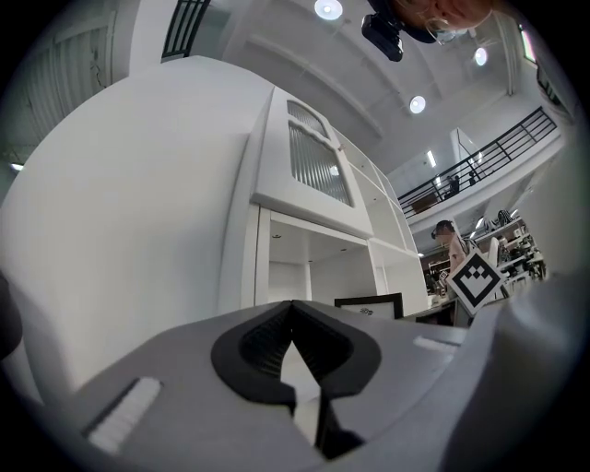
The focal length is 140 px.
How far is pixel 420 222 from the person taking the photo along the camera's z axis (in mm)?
3873

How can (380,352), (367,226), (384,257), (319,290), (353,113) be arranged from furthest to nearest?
1. (353,113)
2. (384,257)
3. (319,290)
4. (367,226)
5. (380,352)

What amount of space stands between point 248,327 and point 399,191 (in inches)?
241.10

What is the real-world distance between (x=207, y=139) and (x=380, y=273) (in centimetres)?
119.3

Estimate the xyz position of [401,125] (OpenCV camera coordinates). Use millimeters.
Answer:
(2988, -3001, 2664)

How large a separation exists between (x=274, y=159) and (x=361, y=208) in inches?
9.59

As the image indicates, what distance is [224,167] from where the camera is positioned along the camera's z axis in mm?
450

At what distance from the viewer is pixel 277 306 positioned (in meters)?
0.096

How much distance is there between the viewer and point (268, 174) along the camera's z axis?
189 mm

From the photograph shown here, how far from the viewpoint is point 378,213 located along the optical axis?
677 millimetres

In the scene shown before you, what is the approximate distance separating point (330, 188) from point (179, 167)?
47.8 centimetres

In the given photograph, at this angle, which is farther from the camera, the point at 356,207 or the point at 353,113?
the point at 353,113

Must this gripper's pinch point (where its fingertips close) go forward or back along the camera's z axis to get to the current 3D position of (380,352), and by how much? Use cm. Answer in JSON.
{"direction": "back", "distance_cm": 6.7}

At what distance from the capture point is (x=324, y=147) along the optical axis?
378mm

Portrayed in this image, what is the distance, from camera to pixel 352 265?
329 mm

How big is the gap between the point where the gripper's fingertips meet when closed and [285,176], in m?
0.176

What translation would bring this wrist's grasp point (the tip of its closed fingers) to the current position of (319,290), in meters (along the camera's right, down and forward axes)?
(0.074, 0.124, 0.301)

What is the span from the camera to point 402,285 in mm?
759

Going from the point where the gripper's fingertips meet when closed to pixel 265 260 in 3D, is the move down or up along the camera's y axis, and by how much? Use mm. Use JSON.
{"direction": "up", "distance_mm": 24}

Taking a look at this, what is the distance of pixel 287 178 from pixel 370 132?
4.706 meters

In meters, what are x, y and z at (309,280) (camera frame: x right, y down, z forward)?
(0.056, 0.164, 0.473)

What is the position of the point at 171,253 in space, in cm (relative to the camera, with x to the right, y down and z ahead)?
(-30.5, 5.0, 28.3)

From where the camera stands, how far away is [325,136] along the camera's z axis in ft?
1.416

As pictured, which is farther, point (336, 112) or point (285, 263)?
point (336, 112)

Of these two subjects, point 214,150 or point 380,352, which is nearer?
point 380,352

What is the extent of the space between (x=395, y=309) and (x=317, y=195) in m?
0.252

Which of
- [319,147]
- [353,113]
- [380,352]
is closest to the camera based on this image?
[380,352]
